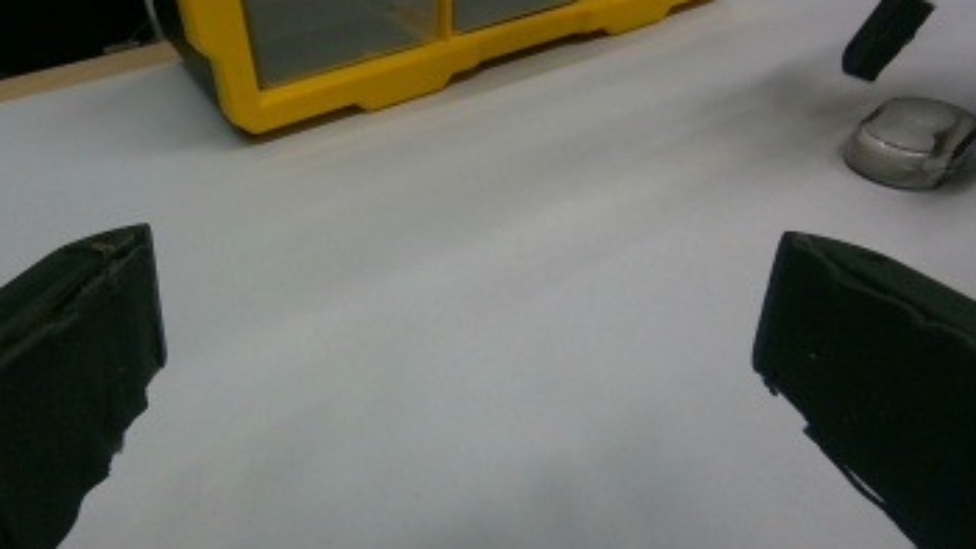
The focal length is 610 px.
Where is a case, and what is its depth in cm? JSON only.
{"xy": [913, 143], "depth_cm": 26.5}
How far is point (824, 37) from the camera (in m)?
0.400
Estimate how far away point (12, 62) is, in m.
1.356
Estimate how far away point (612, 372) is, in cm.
20.2
